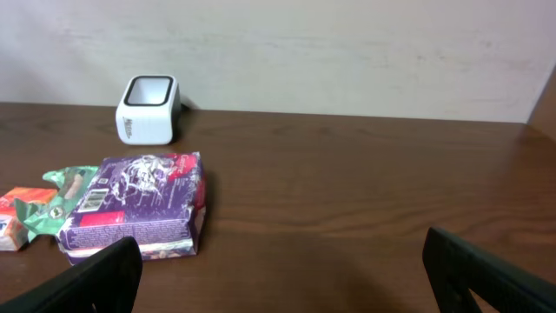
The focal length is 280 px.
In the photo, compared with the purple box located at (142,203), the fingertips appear lower.
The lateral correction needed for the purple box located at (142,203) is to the left.
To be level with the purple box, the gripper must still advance 15 centimeters.
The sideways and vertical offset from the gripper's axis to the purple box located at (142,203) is 13 centimeters left and 8 centimeters down.
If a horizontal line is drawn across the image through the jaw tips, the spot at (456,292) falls below it.
